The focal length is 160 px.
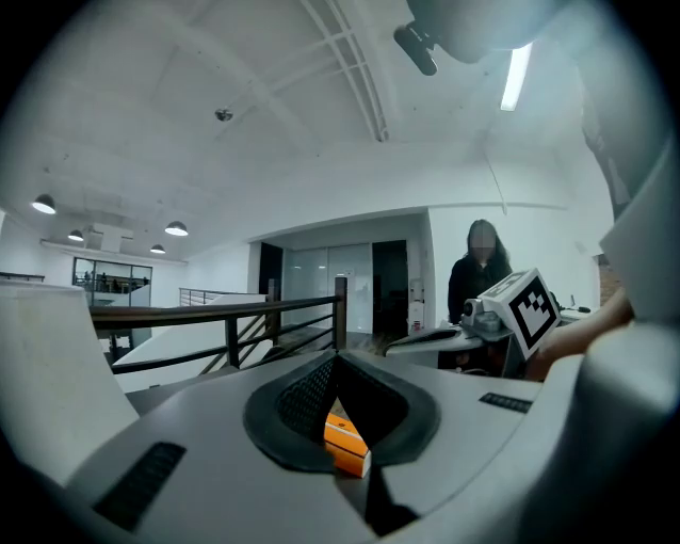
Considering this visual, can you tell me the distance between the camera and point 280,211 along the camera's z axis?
2765 millimetres

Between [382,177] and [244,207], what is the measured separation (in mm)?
3030

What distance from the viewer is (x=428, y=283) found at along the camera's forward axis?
2.267 m

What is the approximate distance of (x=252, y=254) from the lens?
11.643 feet

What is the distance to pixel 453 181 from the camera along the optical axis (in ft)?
5.564

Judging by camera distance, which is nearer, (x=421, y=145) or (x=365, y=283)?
(x=421, y=145)

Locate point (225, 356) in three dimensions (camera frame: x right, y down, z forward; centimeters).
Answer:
(-174.3, 129.9, 196.9)

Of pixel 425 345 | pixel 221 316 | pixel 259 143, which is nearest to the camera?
pixel 425 345

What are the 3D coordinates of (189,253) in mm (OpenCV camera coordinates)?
(-5234, -649, 4325)

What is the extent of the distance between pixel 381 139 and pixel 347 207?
4.112 ft

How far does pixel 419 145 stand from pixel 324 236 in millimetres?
3048

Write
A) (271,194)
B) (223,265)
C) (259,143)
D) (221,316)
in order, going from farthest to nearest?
(223,265), (271,194), (259,143), (221,316)

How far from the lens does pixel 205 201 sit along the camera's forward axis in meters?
3.491

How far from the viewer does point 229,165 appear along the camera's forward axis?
259.6cm

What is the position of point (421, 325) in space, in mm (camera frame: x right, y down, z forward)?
(1511, 999, 2714)

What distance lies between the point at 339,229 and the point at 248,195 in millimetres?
2338

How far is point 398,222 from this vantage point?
141.09 inches

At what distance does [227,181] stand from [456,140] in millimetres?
4636

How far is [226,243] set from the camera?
3444mm

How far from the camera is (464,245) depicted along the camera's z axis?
166.7 centimetres

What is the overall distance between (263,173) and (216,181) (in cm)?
123.4

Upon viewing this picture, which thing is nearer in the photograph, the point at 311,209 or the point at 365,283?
the point at 311,209

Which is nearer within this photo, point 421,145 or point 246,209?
point 421,145
